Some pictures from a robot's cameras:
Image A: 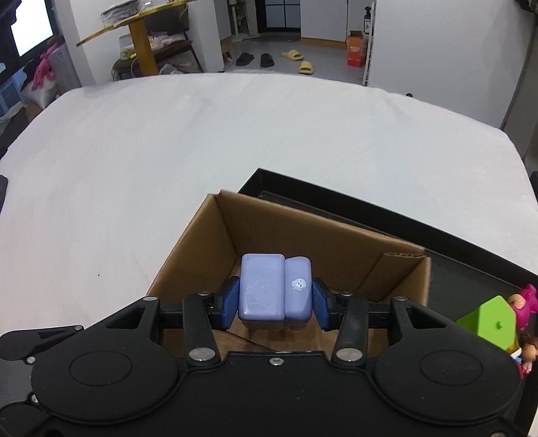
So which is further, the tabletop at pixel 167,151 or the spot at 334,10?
The spot at 334,10, it's more distant.
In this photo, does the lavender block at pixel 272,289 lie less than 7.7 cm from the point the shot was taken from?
No
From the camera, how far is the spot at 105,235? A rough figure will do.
The camera is 29 cm from the spot at 105,235.
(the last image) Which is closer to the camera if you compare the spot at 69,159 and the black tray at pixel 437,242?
It looks like the black tray at pixel 437,242 is nearer.
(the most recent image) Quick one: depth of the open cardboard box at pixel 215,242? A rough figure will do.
Maybe 19 cm.
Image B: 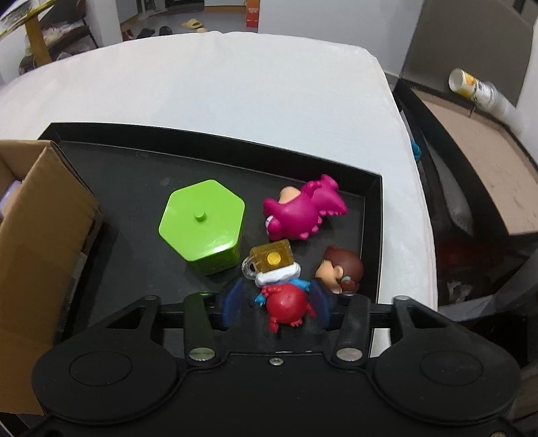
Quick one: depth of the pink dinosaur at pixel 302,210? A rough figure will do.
The depth is 18 cm.
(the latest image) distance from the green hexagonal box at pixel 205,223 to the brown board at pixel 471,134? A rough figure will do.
Around 54 cm, point to point.
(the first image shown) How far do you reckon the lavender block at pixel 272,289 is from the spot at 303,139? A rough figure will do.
Roughly 31 cm.
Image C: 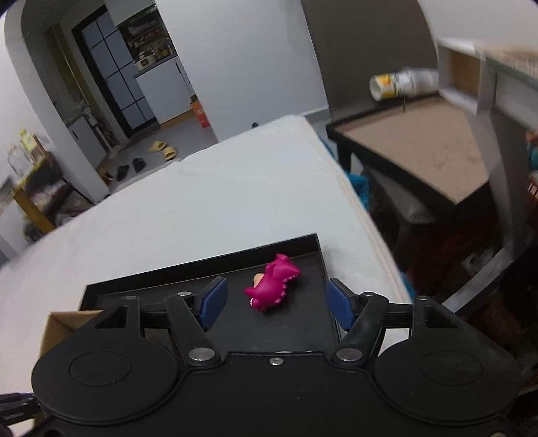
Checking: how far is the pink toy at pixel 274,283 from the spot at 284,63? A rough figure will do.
approx 143 cm
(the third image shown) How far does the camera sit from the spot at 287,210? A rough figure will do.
It's 37 cm away.
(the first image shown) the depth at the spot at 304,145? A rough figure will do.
About 38 cm from the camera.
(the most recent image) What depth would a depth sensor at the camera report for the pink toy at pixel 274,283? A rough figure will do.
26 cm, roughly.
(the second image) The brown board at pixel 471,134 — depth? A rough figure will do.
Roughly 39 cm from the viewpoint.
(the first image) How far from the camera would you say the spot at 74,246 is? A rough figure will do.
It's about 28 cm away.
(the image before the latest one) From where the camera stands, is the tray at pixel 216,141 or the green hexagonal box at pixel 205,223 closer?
The green hexagonal box is in front.
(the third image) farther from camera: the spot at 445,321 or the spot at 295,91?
That's the spot at 295,91.
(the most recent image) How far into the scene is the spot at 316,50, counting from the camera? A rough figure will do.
About 54 cm.
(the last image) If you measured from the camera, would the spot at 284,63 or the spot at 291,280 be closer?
The nearer one is the spot at 291,280.
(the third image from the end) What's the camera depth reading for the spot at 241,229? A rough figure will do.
Around 20 cm.
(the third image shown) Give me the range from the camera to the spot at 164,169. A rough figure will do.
64 cm, roughly.
